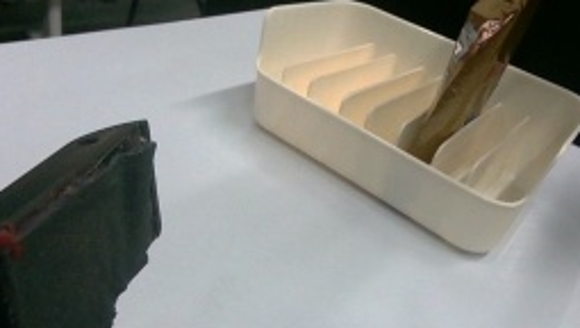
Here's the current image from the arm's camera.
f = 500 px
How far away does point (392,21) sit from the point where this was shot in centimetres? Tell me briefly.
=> Looks like 43.2 cm.
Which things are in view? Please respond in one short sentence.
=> A cream divided tray, a shiny brown wrapped item and a dark gripper finger are in view above a white surface.
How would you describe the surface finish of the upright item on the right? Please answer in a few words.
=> Shiny, crinkled and foil-like
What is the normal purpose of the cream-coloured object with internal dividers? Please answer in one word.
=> Organising
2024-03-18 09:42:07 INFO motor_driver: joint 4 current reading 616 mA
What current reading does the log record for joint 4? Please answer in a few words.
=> 616 mA
